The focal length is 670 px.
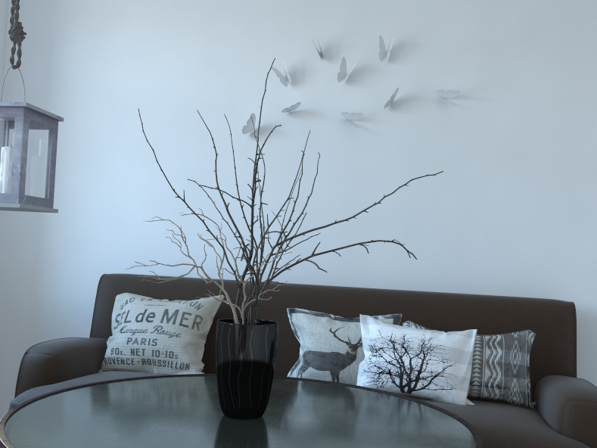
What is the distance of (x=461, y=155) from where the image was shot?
10.1ft

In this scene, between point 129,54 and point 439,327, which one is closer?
point 439,327

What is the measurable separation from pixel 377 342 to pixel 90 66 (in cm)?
210

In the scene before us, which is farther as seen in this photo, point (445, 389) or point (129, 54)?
point (129, 54)

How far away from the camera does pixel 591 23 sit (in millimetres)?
3008

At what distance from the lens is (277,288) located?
9.87 feet

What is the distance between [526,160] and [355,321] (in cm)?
110

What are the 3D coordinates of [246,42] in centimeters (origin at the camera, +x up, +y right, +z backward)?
(90, -26, -333)

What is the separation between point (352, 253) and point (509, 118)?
94 centimetres

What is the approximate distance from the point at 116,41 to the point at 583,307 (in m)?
2.61

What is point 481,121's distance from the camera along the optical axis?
10.1 ft

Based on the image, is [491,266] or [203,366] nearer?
[203,366]

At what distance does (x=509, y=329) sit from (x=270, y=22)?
183 centimetres

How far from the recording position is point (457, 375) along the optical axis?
8.16 feet

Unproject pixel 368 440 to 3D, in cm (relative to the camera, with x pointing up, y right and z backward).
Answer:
(-56, 18, -173)

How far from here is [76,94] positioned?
3509 mm

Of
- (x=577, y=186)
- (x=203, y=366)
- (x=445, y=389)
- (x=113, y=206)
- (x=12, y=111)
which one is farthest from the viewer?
(x=113, y=206)

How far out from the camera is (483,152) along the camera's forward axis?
307 cm

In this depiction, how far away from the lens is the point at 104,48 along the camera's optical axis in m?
3.49

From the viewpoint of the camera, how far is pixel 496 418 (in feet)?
7.39

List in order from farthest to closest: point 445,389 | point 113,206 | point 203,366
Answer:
point 113,206 → point 203,366 → point 445,389

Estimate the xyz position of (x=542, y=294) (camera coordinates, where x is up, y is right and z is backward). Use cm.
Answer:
(-31, 109, -298)

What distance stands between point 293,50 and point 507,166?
116 centimetres
